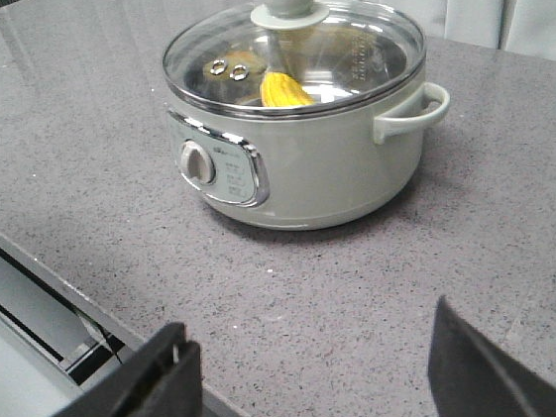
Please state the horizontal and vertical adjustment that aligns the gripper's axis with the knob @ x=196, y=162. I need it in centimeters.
It's 9.4 cm left and 2.9 cm down in the gripper's frame.
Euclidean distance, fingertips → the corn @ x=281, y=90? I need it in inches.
12.8 in in a straight line.
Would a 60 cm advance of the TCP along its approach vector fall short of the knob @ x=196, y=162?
No
